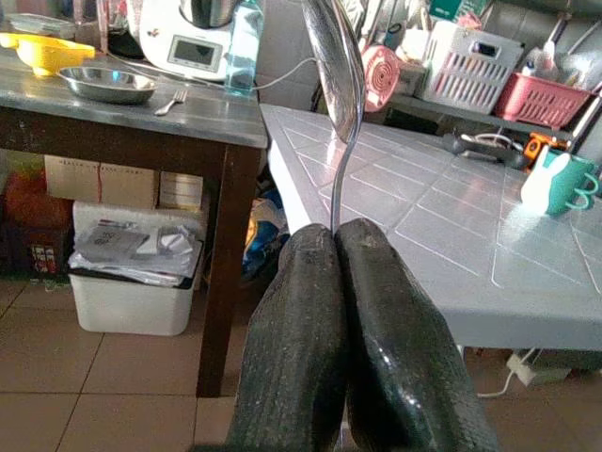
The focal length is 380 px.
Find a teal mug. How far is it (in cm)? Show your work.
Pixel: (552, 190)
Edges: (552, 213), (571, 155)
Size in pixels = sqrt((571 - 552)**2 + (213 - 155)**2) = 61 px
True size ~ 9.4 cm
Distance from the camera = focal length * true size / size in pixels = 380 * 9.4 / 61 = 58.6 cm
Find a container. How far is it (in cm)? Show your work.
Pixel: (530, 99)
Edges: (537, 123), (548, 81)
Size in pixels = sqrt((548 - 537)**2 + (123 - 81)**2) = 43 px
True size ~ 12.0 cm
Distance from the camera = focal length * true size / size in pixels = 380 * 12.0 / 43 = 106.0 cm
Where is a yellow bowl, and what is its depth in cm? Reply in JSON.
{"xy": [47, 54], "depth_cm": 67.8}
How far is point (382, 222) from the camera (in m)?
0.430
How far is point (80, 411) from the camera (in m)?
0.889
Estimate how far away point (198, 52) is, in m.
0.954
